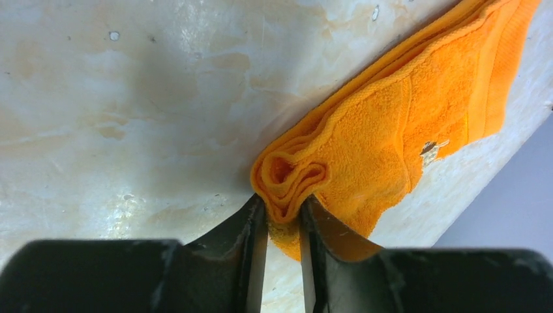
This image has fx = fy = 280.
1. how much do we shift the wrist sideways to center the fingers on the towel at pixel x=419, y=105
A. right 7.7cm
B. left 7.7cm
A. right 7.7cm
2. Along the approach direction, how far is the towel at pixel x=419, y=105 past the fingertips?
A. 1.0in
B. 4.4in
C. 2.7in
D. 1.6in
D. 1.6in
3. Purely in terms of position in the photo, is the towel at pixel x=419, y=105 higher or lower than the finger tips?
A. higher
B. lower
A. higher
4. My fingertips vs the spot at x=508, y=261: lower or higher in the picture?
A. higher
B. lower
A. higher
